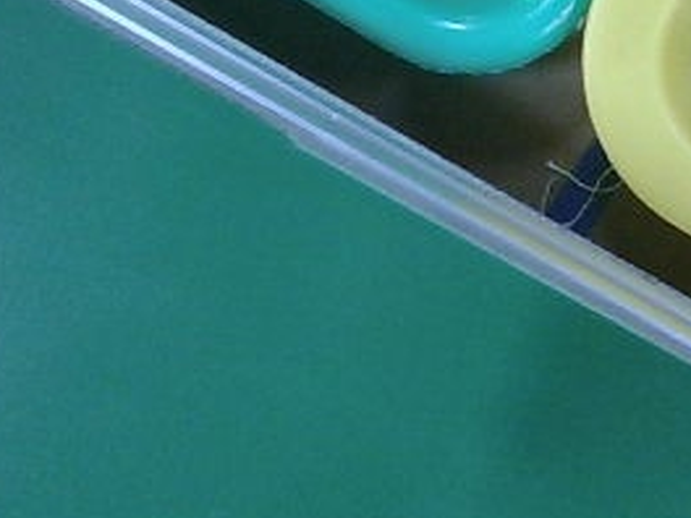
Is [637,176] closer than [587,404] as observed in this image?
No

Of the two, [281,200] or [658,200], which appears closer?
[281,200]

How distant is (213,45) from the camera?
7.84 inches

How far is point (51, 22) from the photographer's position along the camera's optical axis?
7.50 inches

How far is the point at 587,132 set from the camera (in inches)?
9.86

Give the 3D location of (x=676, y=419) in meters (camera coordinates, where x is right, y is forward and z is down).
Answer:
(0.052, 0.192, 0.025)

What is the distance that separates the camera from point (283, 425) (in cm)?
20.4

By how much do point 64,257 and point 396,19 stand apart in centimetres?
7.3

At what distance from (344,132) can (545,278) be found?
39 millimetres

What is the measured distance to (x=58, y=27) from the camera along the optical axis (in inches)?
7.50

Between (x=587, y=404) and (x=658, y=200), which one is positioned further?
(x=658, y=200)

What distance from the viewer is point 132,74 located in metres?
0.190

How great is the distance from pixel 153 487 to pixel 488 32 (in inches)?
3.89

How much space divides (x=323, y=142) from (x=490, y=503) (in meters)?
0.065

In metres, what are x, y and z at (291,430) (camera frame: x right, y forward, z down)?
(-0.008, 0.204, 0.028)

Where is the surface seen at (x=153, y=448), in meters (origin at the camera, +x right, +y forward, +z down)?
(-0.031, 0.210, 0.031)

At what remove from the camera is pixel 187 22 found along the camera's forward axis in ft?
0.671

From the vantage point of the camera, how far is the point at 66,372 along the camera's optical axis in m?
0.209

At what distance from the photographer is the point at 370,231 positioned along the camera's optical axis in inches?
7.52
